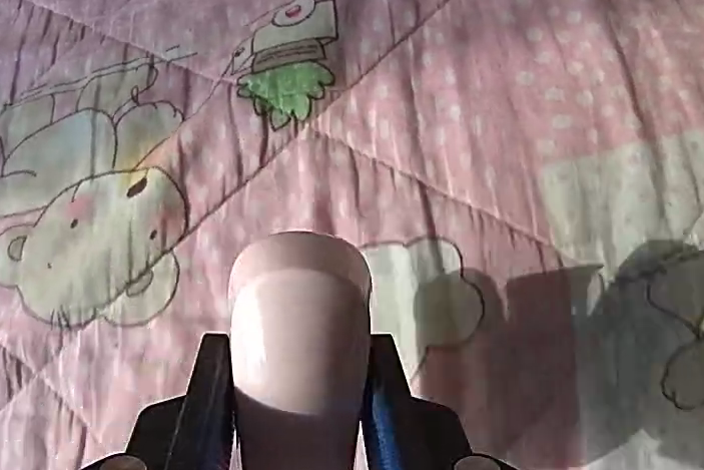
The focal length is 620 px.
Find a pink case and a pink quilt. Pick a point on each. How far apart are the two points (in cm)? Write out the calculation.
Pink case: pixel (300, 291), depth ≈ 9.8 cm
Pink quilt: pixel (679, 91), depth ≈ 17.4 cm
Gap in the image plane ≈ 13.7 cm
Depth gap = 17.4 - 9.8 = 7.6 cm
Distance = √(gap in the image plane² + depth gap²) = √(13.7² + 7.6²) = 15.7 cm
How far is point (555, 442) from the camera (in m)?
0.143
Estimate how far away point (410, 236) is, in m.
0.181
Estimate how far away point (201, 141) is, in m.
0.216
